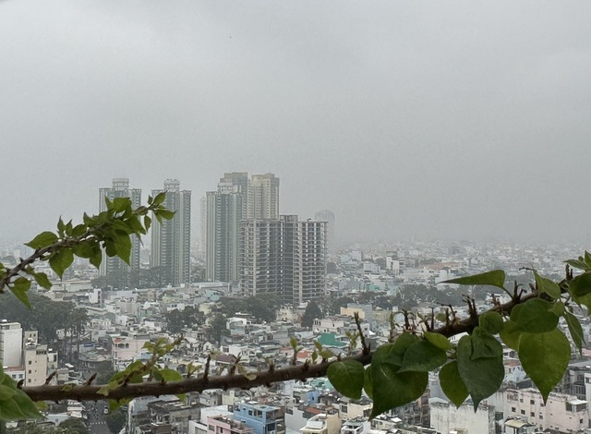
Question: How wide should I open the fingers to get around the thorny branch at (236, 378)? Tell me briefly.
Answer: From the image, the width of the thorny branch at (236, 378) is estimated at 1.3 cm.

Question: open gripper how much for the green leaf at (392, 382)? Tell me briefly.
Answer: The breadth of the green leaf at (392, 382) is about 5.7 cm.

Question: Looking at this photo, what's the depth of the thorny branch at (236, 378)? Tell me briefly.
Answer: The thorny branch at (236, 378) is at a depth of 98.8 cm.

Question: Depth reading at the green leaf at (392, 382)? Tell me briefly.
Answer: The green leaf at (392, 382) sits 87.3 cm from the camera.

